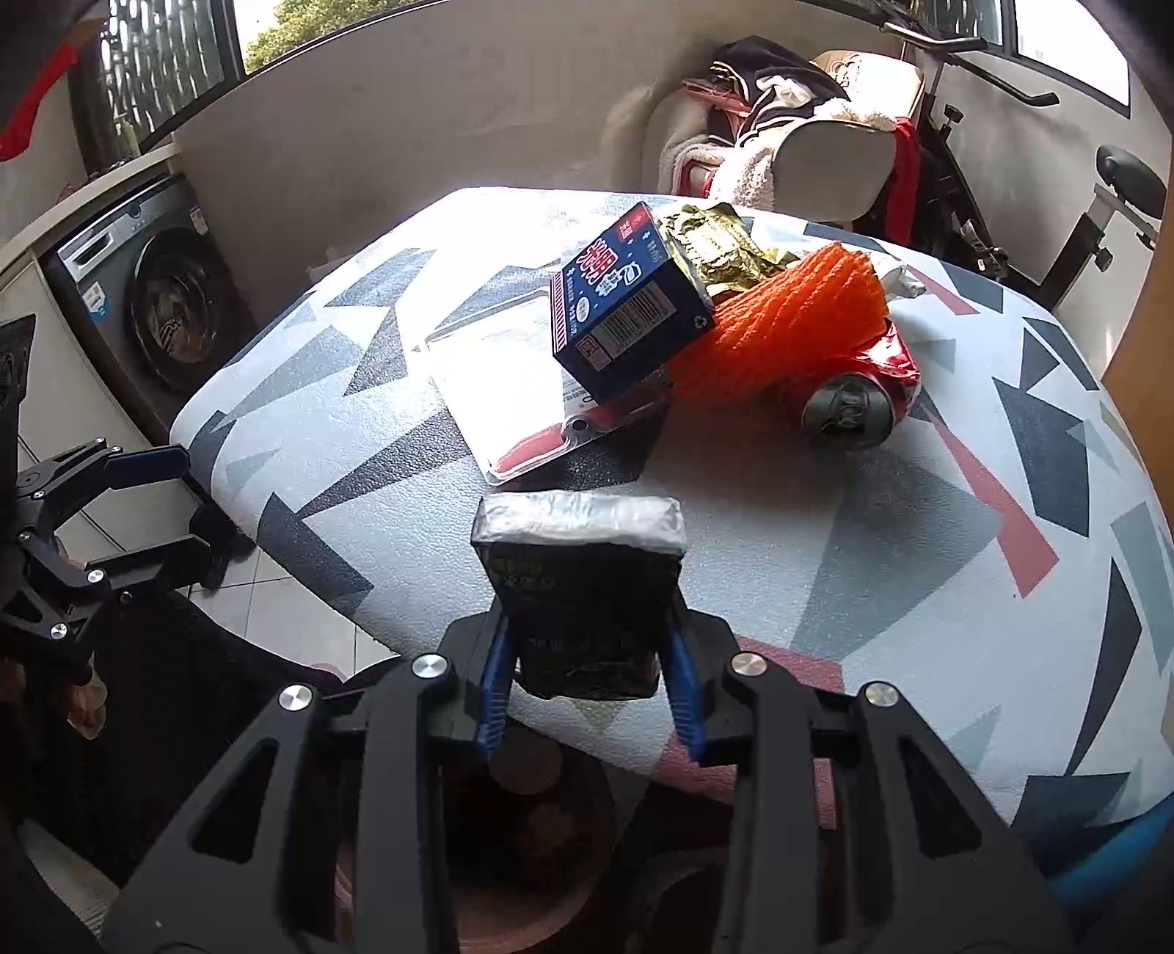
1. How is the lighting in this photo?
Bright daylight from the windows washes out part of the tabletop, while the area below the table is dark.
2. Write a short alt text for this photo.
A gripper holding a dark box beside a table scattered with packaging and a can.
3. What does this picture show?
A gripper holds a small black box with a silvery top in front of a table with a geometric-patterned cover, where a blue box, an orange textured item, packaging and a red can lie in a pile.
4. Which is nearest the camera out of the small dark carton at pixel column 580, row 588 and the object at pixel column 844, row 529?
small dark carton
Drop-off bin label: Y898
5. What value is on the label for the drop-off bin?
Y898
